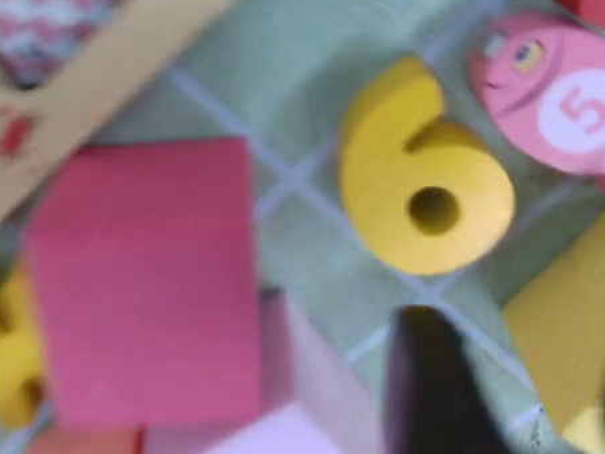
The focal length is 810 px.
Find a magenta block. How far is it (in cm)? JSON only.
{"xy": [146, 281], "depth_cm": 12.7}
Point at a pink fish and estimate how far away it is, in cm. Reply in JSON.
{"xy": [576, 109], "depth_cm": 13.2}
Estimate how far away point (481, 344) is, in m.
0.17
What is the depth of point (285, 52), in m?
0.15
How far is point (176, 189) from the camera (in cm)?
13.6
